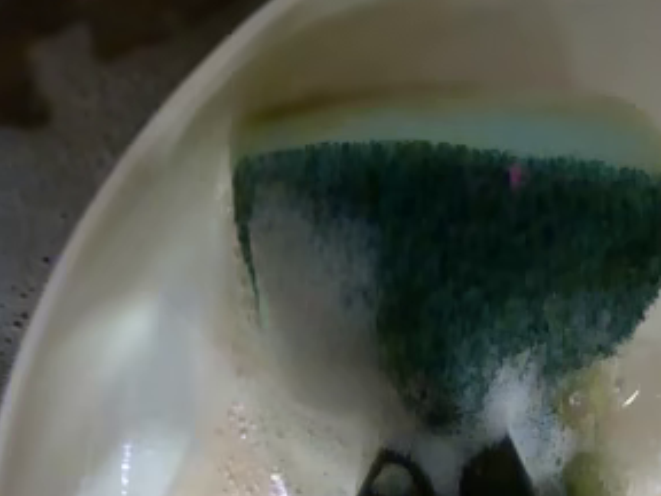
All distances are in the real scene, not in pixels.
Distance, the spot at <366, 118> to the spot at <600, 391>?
approx. 5.8 cm
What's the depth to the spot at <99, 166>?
approx. 10.4 cm
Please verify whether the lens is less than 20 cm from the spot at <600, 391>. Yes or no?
yes
